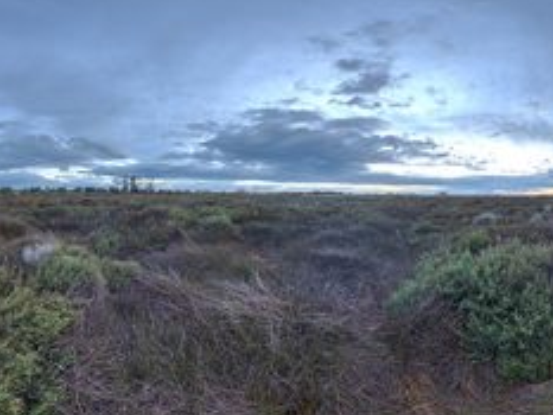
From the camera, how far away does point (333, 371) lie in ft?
23.7

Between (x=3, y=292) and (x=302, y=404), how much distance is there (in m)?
2.50

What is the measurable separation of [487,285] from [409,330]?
2.63 feet

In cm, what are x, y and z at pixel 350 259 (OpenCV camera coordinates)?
(116, 82, 1522)

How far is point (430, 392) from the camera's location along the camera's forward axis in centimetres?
751

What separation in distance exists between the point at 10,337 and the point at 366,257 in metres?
9.01

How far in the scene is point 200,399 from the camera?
21.9 feet

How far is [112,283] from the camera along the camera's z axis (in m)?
8.55

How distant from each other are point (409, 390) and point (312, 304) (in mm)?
1194

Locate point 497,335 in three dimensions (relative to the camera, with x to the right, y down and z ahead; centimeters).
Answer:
(184, 107, 800)

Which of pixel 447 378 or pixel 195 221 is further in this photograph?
pixel 195 221

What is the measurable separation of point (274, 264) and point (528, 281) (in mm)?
5819

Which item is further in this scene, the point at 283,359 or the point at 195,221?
the point at 195,221

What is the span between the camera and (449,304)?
27.7 ft

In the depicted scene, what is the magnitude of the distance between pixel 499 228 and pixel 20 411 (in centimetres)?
1314

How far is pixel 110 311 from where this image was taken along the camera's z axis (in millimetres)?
7597

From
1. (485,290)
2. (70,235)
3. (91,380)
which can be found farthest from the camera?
(70,235)

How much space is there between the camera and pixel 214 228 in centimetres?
2134

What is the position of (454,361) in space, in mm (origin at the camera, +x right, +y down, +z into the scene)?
(1475, 1282, 8007)

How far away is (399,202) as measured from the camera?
43742mm

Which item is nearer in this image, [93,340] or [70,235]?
[93,340]

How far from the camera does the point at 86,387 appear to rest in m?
6.68

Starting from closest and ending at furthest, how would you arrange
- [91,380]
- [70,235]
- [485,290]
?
[91,380], [485,290], [70,235]
